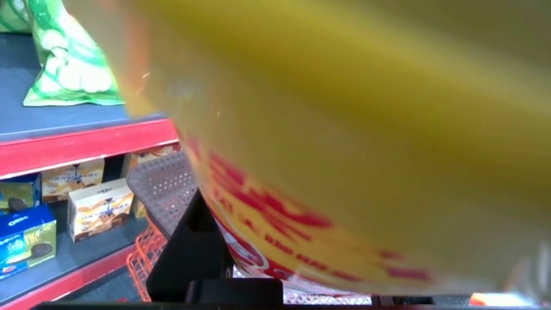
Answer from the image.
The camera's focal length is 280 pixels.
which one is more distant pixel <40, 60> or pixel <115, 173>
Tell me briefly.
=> Looks like pixel <115, 173>.
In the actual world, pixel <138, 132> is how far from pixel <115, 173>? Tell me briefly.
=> Straight line: 17.3 inches.
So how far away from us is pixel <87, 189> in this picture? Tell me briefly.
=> 24.1 inches.
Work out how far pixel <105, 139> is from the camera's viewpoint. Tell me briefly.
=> 15.7 inches or so.
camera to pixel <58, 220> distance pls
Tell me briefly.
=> Estimated at 26.9 inches.
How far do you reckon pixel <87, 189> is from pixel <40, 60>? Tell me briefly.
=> 13.1 inches
